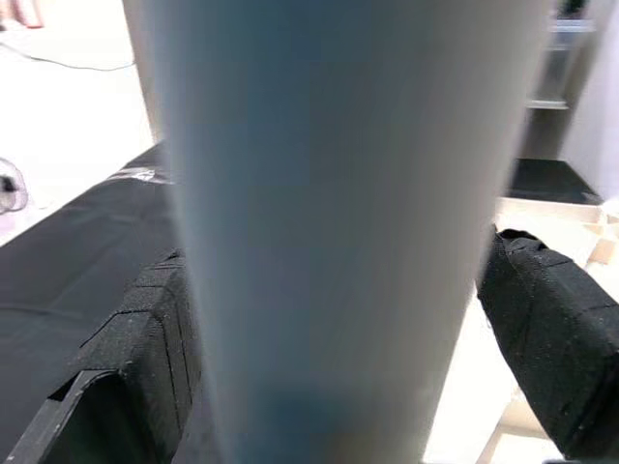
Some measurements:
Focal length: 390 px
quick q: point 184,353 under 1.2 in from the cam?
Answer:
No.
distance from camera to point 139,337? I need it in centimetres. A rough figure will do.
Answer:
6 cm.
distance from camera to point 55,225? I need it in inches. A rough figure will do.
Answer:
23 in.
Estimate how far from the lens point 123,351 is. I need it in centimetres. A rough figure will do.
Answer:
6 cm.
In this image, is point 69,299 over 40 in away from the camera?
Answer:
No.
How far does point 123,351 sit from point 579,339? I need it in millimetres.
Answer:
74 mm.
